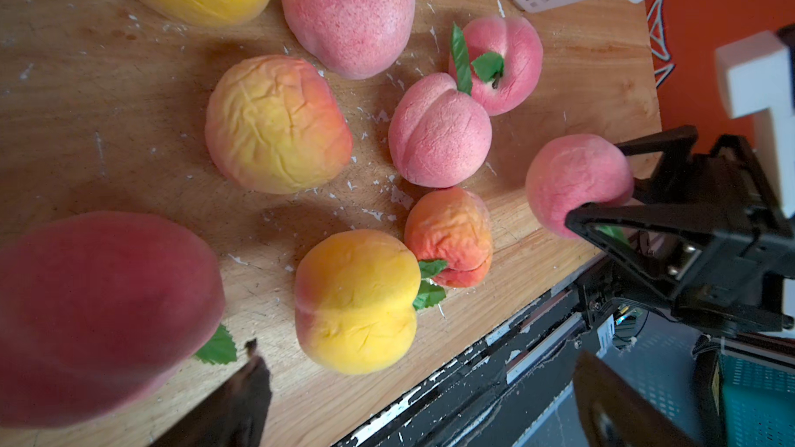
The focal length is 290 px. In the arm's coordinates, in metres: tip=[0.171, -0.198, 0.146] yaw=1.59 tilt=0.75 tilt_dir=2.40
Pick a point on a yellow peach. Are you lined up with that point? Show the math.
Yellow peach: at (359, 275)
Spot straight below the gripper: (346, 318)
Gap right in the picture: about 0.006 m
Gap up in the picture: about 0.020 m
Picture right, in the arm's axes = (cos(yaw), sin(yaw)) = (cos(1.59), sin(1.59)) = (-0.019, 1.000)
Picture up, in the arm's axes = (-sin(yaw), cos(yaw)) = (-1.000, -0.019)
Move = gap right * picture right + gap up * picture up = 0.006 * (-0.019, 1.000) + 0.020 * (-1.000, -0.019) = (-0.020, 0.006) m
Target = tip + move = (0.171, -0.198) + (-0.020, 0.006) = (0.151, -0.192) m
Length of the move = sqrt((-0.020)^2 + 0.006^2) = 0.021 m
Lined up (within 0.02 m)? 0.021 >= 0.02, so no
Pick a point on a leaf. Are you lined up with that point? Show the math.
Leaf: at (217, 352)
Spot straight below the gripper: (346, 318)
Gap right in the picture: about -0.055 m
Gap up in the picture: about -0.017 m
Picture right, in the arm's axes = (cos(yaw), sin(yaw)) = (cos(1.59), sin(1.59)) = (-0.019, 1.000)
Picture up, in the arm's axes = (-sin(yaw), cos(yaw)) = (-1.000, -0.019)
Move = gap right * picture right + gap up * picture up = -0.055 * (-0.019, 1.000) + (-0.017) * (-1.000, -0.019) = (0.018, -0.055) m
Target = tip + move = (0.171, -0.198) + (0.018, -0.055) = (0.189, -0.253) m
Length of the move = sqrt(0.018^2 + (-0.055)^2) = 0.058 m
Lined up (within 0.02 m)? 0.058 >= 0.02, so no
